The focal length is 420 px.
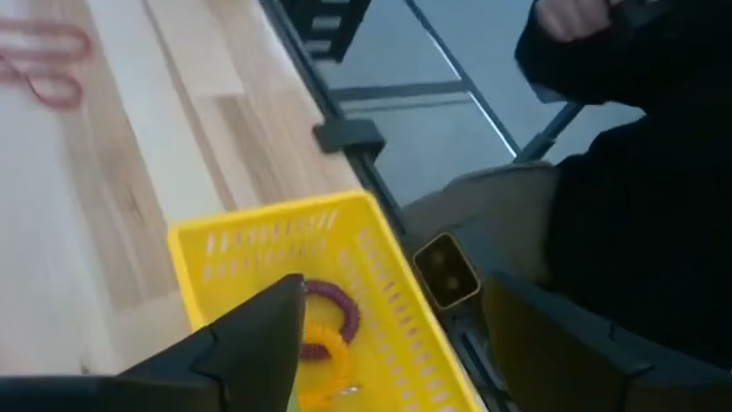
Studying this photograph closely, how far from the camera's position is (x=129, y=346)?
8.11 inches

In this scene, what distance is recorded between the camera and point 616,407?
60 millimetres

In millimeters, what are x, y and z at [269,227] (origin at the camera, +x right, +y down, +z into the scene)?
(-52, 12, 224)

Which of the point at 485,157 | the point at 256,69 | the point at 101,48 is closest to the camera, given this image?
the point at 101,48

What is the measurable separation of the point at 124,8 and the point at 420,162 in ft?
4.56

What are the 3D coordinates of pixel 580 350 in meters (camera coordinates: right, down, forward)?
(0.035, 0.024, 0.068)

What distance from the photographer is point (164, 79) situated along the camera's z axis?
30.4 cm

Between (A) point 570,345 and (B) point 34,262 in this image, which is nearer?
(A) point 570,345

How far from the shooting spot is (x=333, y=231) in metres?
0.26

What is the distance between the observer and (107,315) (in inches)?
8.25

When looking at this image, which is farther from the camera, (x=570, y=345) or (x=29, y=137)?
(x=29, y=137)

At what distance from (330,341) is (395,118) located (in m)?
1.57

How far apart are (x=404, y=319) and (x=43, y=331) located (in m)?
0.18

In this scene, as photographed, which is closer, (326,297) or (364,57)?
(326,297)

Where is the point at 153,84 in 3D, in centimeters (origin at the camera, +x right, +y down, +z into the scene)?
(-15.2, -8.6, 29.7)

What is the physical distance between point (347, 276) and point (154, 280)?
111mm

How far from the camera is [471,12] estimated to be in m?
2.55

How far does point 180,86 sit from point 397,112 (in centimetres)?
151.3

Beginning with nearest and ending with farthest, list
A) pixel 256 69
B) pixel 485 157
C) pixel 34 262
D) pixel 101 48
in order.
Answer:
pixel 34 262
pixel 101 48
pixel 256 69
pixel 485 157

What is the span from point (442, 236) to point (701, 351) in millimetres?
390

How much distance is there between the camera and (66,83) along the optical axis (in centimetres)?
27.0

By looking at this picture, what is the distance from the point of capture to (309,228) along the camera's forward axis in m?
0.24

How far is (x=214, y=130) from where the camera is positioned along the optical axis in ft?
0.98
